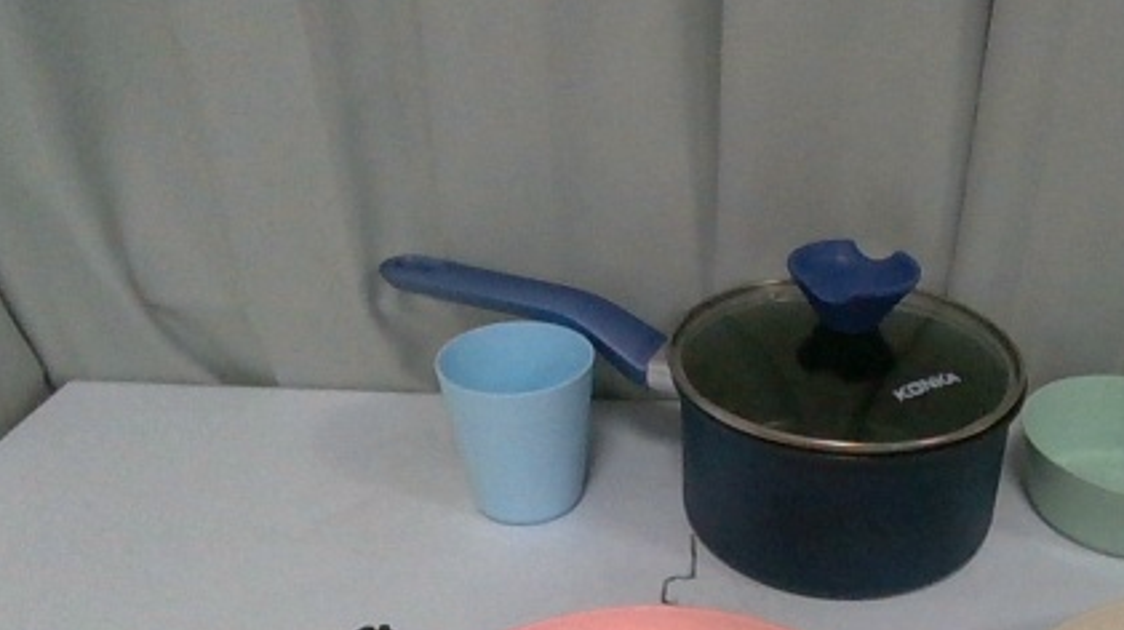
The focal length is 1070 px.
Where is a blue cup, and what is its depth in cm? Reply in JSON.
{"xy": [511, 399], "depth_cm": 49.0}
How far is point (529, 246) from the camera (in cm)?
57.4
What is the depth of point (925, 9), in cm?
49.6
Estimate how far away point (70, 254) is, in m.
0.58
